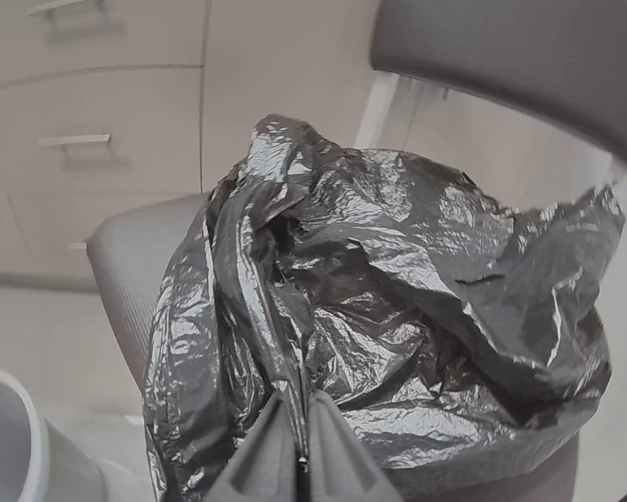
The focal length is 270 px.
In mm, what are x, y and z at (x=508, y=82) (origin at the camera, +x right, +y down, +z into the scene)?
(223, -188, 236)

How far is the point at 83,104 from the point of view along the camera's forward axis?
32.1cm

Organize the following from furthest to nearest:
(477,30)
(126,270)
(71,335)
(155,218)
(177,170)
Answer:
1. (71,335)
2. (177,170)
3. (477,30)
4. (155,218)
5. (126,270)

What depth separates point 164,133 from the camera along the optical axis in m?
0.392

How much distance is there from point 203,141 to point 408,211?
1.184ft

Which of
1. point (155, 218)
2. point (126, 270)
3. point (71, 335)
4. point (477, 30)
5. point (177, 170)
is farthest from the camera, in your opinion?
point (71, 335)

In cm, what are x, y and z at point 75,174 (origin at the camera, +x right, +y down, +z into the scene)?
(-44.2, -14.5, 38.5)

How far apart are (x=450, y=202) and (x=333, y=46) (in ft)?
1.037

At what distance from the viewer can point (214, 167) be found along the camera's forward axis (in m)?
0.450

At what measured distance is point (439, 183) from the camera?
261 mm

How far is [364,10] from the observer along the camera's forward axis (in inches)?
13.12

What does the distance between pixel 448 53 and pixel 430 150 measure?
0.247 m

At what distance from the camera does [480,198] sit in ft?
0.831

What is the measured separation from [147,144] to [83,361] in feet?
1.651

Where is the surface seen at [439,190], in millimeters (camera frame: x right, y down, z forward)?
(127, -60, 255)

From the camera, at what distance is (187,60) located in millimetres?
333

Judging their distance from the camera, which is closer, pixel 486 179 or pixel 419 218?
pixel 419 218

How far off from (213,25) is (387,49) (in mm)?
255

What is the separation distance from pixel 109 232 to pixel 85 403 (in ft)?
1.646

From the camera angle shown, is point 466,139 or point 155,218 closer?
point 155,218

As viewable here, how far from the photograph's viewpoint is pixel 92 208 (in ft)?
1.422

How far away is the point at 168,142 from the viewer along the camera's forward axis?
404 mm

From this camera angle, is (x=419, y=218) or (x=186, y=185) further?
(x=186, y=185)
